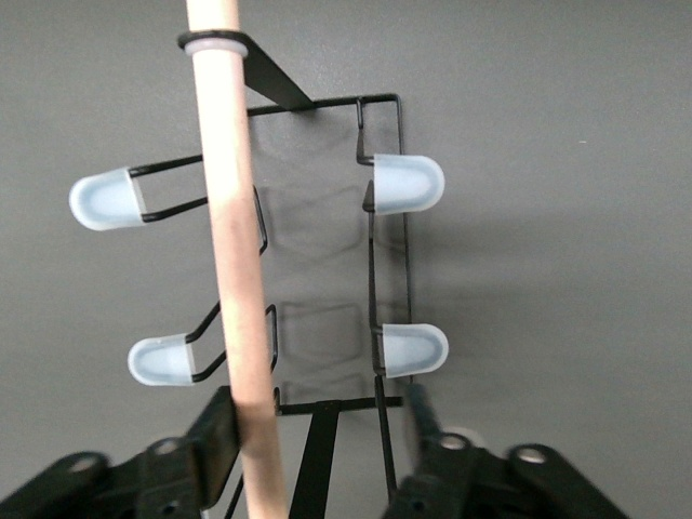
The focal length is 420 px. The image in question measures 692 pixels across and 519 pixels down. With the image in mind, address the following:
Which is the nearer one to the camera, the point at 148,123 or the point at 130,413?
the point at 148,123

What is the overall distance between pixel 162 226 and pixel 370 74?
182mm

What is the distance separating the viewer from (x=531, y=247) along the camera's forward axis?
0.982ft

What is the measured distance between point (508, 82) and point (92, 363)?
37.5 centimetres

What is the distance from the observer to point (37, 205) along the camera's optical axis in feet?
1.001

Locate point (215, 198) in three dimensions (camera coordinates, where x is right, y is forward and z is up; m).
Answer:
(-0.039, 0.123, 0.019)

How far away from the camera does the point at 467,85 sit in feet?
0.908

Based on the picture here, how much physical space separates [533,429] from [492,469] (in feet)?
0.855

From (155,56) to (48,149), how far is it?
0.103m

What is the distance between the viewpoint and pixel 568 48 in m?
0.269

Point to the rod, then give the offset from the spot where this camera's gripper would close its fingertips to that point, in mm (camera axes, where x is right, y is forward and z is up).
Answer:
(239, 270), offset (-23, -36, 60)

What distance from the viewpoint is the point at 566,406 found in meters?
0.327

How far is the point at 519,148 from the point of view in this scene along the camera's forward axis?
0.284 m

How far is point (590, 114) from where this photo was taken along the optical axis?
278 millimetres

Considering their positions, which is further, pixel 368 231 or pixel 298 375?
pixel 298 375

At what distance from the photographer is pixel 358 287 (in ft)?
1.020

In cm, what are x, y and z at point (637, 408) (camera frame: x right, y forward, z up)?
(22.5, 32.5, -11.3)

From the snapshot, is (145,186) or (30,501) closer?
(30,501)
